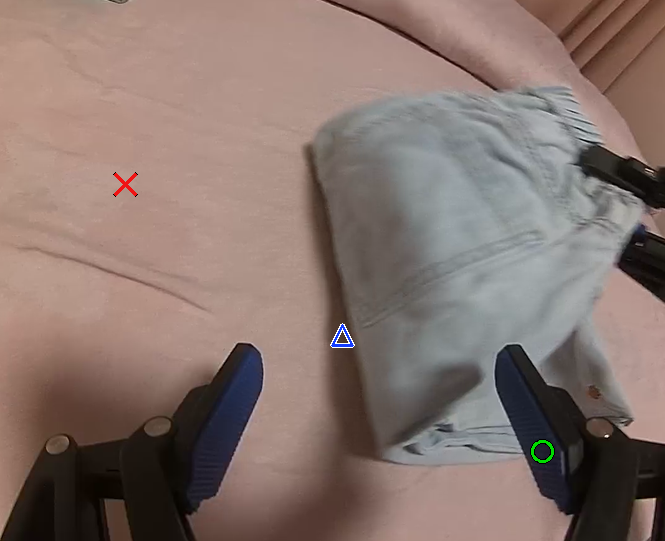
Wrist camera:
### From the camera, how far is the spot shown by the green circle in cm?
7.3 centimeters

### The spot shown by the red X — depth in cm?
17.8 centimeters

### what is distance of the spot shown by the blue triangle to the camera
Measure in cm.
19.3 centimeters

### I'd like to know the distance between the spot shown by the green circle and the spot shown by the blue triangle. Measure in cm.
12.8 centimeters

